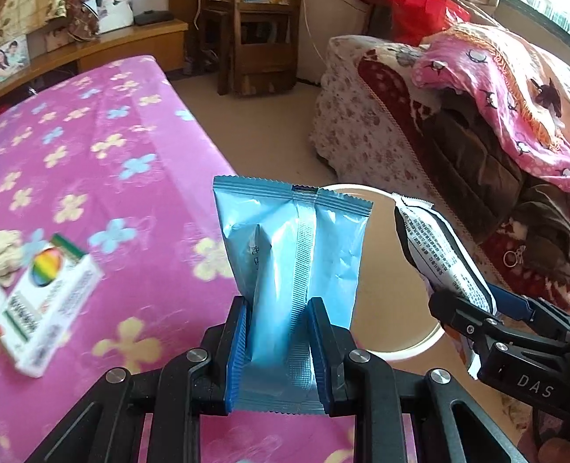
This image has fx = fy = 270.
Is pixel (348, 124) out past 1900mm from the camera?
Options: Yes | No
No

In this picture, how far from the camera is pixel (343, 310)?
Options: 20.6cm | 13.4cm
13.4cm

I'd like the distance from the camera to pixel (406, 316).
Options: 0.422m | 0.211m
0.422m

